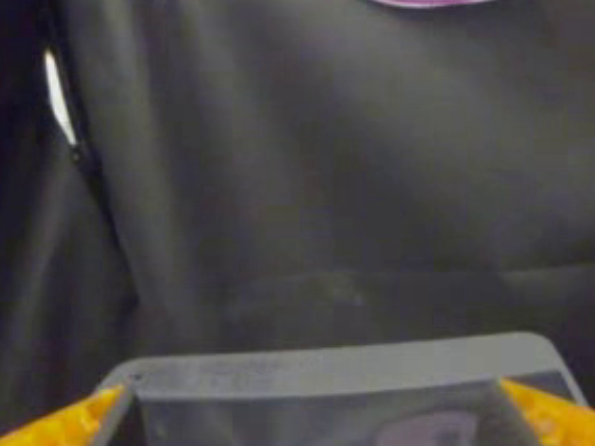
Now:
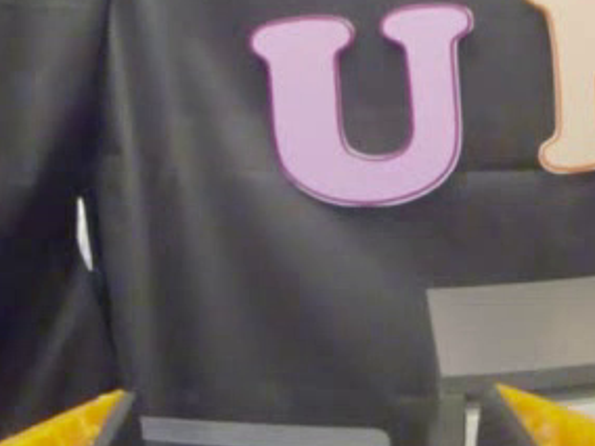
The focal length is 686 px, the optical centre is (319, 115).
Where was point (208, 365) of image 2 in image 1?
[252, 257]
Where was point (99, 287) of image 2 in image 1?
[89, 169]
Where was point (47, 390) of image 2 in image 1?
[39, 327]
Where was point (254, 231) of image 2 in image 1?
[294, 57]
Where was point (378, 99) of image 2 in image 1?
out of view
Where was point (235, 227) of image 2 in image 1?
[269, 58]
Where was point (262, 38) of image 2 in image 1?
out of view
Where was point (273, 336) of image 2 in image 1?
[338, 207]
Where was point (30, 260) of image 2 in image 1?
out of view
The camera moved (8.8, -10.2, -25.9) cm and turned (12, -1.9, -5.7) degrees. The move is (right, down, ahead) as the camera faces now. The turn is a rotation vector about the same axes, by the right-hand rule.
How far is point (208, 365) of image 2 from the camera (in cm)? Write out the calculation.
Same point in image 1: (252, 257)
Lens distortion: too large to triangulate
Estimated depth ≈ 90.0 cm
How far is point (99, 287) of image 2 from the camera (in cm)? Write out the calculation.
Same point in image 1: (89, 169)
Lens distortion: too large to triangulate
Estimated depth ≈ 84.9 cm
